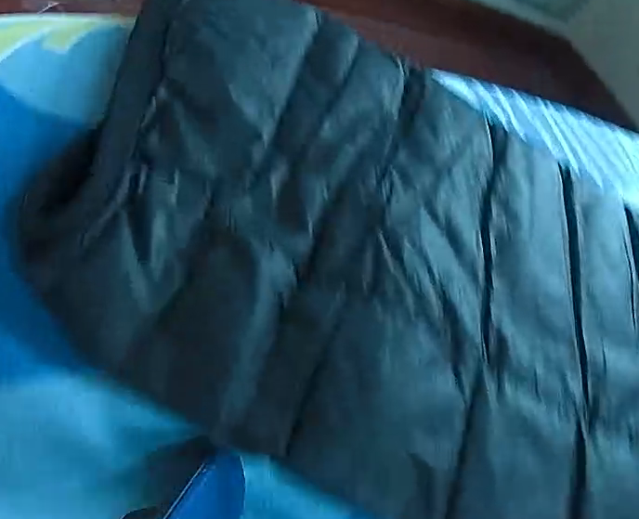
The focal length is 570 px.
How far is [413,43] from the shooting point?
1.676 m

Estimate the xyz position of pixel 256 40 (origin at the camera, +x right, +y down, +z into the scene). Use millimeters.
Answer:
(-23, -68, 171)

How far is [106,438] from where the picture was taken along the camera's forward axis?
11.1cm

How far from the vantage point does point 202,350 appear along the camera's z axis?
0.411ft

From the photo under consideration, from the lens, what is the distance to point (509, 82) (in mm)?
1795

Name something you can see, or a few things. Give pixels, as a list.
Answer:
- jacket sleeve [432,301]

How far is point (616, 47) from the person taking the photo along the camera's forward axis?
73.99 inches

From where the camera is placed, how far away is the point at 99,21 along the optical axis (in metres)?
0.180

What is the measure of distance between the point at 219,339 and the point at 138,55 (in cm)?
8.9

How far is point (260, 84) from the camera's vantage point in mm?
164

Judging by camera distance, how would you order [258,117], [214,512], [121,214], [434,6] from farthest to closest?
[434,6] > [258,117] > [121,214] > [214,512]

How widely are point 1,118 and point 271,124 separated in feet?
0.269

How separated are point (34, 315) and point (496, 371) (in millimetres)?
117

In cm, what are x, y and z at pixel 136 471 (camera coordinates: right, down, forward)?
(-4.0, 4.2, 11.0)

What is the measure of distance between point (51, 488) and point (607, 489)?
0.464 feet

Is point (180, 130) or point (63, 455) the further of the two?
point (180, 130)

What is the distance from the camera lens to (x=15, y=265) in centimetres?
12.4

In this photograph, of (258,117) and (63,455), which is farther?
(258,117)
